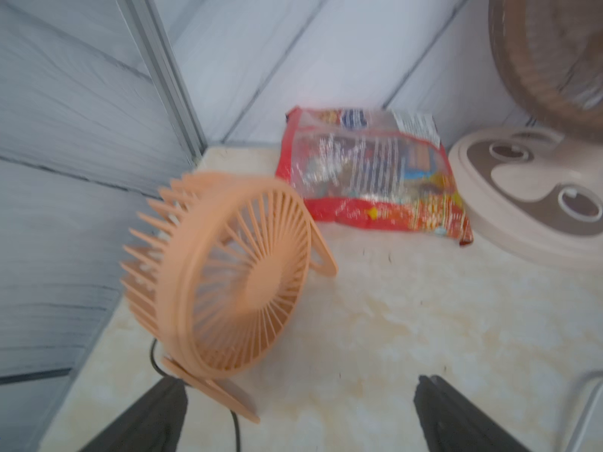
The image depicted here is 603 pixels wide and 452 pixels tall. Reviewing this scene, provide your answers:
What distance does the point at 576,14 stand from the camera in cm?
21.3

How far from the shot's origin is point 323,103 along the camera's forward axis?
358 mm

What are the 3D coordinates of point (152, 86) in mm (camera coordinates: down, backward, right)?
(-177, -338, -203)

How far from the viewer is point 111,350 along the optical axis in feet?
0.70

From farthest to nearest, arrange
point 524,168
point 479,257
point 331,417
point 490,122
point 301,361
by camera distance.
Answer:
point 490,122
point 524,168
point 479,257
point 301,361
point 331,417

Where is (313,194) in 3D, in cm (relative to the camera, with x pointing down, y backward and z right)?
(-2.9, -26.2, 1.2)

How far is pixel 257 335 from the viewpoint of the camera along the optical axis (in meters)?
0.17

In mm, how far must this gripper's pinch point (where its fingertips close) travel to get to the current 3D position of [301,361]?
122

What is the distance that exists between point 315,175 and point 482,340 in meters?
0.20

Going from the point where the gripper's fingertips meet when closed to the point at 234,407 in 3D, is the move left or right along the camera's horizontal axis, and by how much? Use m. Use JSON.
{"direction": "left", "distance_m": 0.038}

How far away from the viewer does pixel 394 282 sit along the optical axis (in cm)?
24.4

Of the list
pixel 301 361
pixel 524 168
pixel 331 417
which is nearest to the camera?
pixel 331 417

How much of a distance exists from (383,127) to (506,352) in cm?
23.3

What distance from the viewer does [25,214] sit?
0.21 m

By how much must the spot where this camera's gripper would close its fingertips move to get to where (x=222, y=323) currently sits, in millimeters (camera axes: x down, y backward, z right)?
(-3, -41, -39)

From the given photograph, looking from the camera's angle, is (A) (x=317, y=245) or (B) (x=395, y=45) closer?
(A) (x=317, y=245)

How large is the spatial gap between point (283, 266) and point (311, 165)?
0.13m

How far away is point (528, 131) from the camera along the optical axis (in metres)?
0.33

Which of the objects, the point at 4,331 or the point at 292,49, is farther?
the point at 292,49

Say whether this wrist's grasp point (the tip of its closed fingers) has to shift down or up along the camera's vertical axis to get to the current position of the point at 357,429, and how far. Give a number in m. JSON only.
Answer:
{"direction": "down", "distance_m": 0.083}

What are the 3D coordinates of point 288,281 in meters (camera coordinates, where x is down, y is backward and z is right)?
(0.039, -0.187, -0.010)

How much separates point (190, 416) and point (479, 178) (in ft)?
1.13

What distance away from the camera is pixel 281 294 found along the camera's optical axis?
18.5 centimetres

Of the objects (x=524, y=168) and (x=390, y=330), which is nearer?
(x=390, y=330)

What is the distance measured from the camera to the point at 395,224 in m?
0.26

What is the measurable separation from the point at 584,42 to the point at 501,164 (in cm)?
10.8

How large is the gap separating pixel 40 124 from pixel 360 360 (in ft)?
1.11
